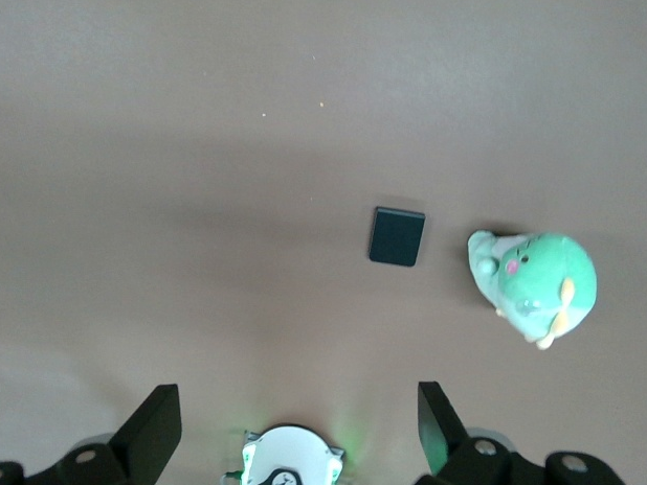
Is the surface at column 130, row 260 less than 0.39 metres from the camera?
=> no
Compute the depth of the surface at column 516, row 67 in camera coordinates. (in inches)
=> around 20.6 inches
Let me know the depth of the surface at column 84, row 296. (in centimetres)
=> around 70.4 centimetres
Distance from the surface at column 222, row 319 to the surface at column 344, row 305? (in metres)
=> around 0.211 metres
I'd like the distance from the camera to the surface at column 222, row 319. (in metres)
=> around 0.691 metres
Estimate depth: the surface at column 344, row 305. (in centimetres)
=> around 66.1 centimetres
